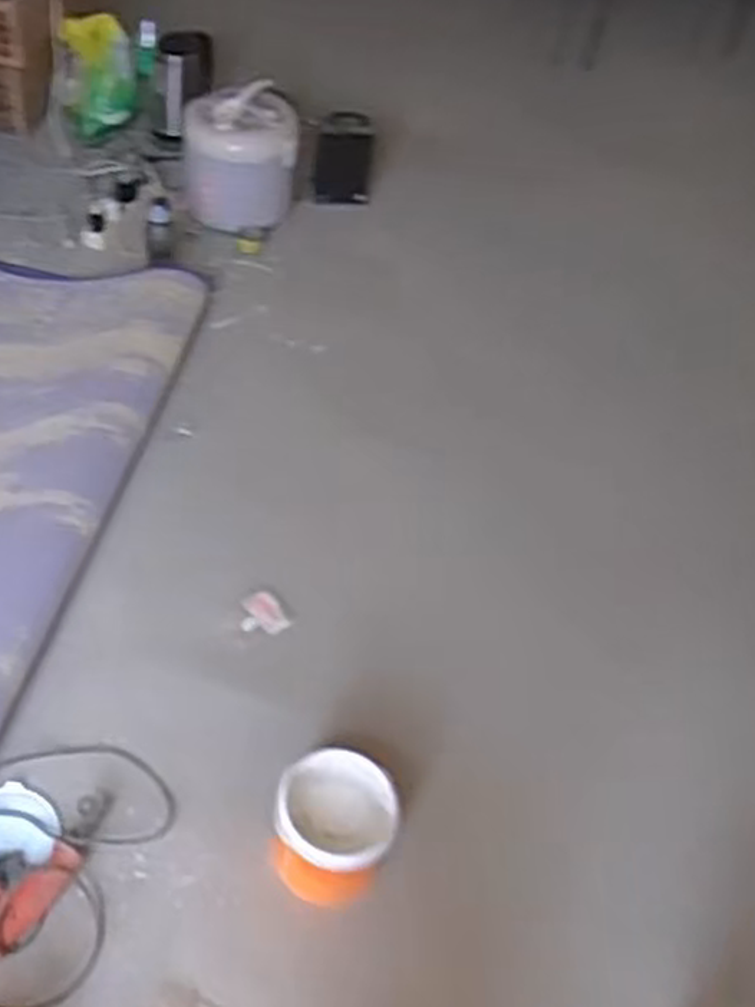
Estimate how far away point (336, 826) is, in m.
1.334
